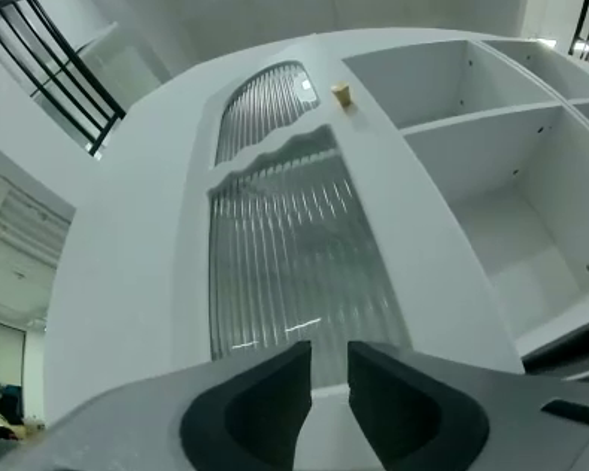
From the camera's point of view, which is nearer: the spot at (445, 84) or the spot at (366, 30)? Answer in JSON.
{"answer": "spot at (445, 84)"}
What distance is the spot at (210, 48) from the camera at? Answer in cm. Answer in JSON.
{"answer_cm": 296.9}
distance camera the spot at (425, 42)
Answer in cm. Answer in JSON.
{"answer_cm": 39.2}
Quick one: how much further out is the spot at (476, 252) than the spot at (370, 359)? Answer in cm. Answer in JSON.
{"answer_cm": 29.8}
